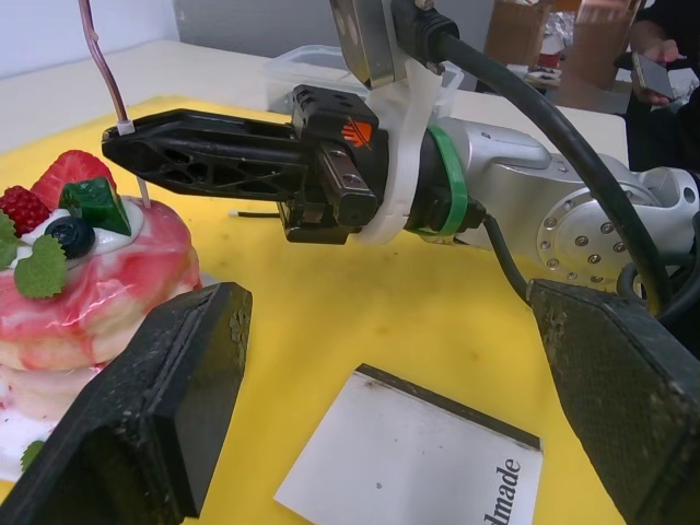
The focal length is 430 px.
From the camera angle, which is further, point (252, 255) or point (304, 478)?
point (252, 255)

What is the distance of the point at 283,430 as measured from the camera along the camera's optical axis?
178 mm

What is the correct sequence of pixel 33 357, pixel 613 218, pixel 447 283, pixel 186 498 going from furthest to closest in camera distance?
pixel 447 283 > pixel 33 357 > pixel 613 218 > pixel 186 498

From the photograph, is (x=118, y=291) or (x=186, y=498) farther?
(x=118, y=291)

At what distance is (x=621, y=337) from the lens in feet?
0.220

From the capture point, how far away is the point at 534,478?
0.529 ft

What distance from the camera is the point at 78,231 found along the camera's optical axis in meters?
0.147

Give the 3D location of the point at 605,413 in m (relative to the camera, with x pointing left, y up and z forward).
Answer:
(-0.043, -0.026, 0.071)

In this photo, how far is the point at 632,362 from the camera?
0.064 metres

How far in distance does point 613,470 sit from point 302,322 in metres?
0.171

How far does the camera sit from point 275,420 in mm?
181

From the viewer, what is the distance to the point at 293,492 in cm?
15.6

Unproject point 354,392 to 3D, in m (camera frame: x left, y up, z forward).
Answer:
(-0.003, -0.058, 0.189)

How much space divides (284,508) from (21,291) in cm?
11.5

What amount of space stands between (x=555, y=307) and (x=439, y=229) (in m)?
0.100

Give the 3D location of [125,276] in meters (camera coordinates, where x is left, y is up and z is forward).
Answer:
(0.080, -0.006, 0.153)

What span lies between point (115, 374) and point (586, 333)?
0.257 feet

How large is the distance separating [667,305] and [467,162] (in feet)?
0.307

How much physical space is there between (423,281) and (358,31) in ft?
0.491

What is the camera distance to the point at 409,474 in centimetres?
16.1

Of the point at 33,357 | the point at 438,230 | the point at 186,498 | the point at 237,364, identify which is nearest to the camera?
the point at 186,498

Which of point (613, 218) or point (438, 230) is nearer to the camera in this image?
point (613, 218)

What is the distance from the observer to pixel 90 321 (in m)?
0.146
